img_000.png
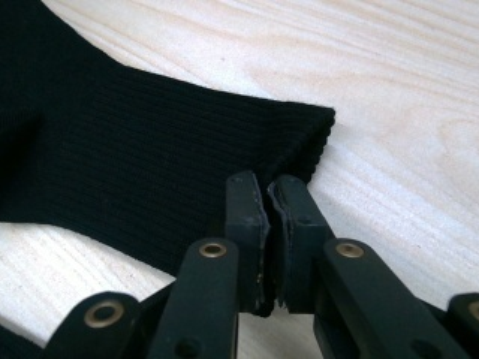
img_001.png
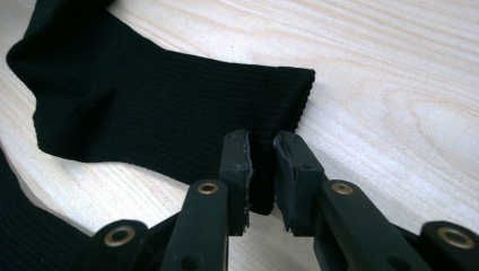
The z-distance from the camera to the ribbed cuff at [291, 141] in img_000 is 9.9 cm.
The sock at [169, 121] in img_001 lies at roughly 12.6 cm from the camera.
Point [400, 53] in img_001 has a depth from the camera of 13.5 cm.
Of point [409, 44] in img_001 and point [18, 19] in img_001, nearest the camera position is point [409, 44] in img_001.
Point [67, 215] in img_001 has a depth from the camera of 13.2 cm.
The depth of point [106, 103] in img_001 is 14.7 cm.
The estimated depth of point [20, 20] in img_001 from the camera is 20.0 cm.
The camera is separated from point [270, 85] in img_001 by 11.6 cm.
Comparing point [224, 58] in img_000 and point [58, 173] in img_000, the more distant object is point [224, 58] in img_000.
